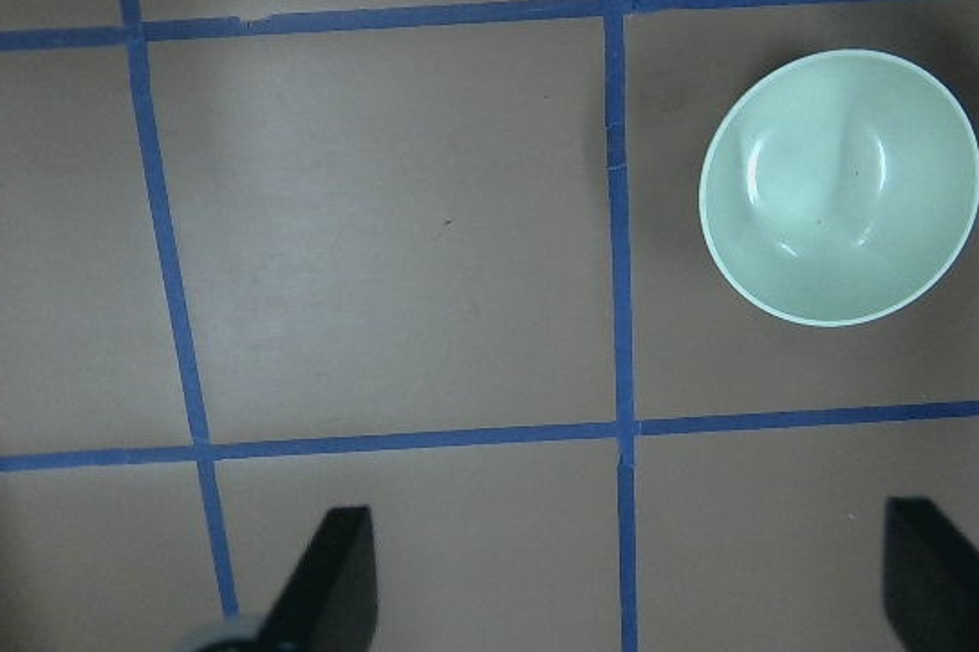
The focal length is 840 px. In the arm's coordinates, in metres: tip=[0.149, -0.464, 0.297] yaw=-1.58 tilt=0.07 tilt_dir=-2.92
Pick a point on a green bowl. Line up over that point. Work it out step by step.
Green bowl: at (840, 181)
Where the gripper would land: (575, 225)
Error right in the picture: about 0.142 m
Error up in the picture: about 0.021 m
Picture right, in the arm's axes = (cos(yaw), sin(yaw)) = (cos(-1.58), sin(-1.58)) = (-0.009, -1.000)
Picture up, in the arm's axes = (-sin(yaw), cos(yaw)) = (1.000, -0.009)
Move = error right * picture right + error up * picture up = 0.142 * (-0.009, -1.000) + 0.021 * (1.000, -0.009) = (0.020, -0.142) m
Target = tip + move = (0.149, -0.464) + (0.020, -0.142) = (0.169, -0.606) m
Length of the move = sqrt(0.020^2 + (-0.142)^2) = 0.143 m
Lined up before the move (within 0.02 m)? 0.143 >= 0.02, so no
